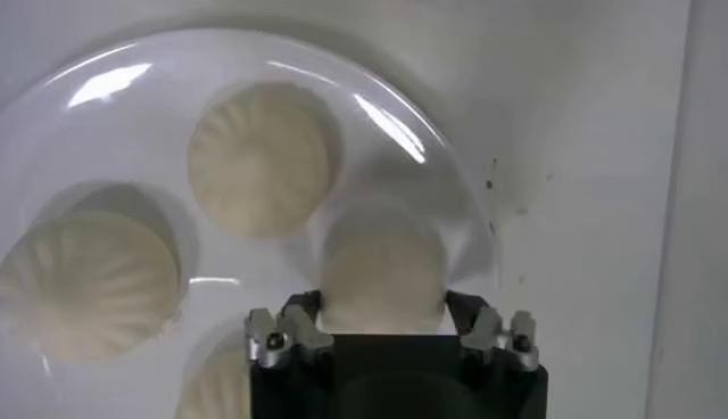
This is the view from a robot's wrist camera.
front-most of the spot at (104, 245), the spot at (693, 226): the spot at (104, 245)
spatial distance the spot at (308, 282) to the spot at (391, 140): 10.3 cm
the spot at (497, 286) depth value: 25.6 cm
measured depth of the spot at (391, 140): 23.7 cm
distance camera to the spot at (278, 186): 21.3 cm
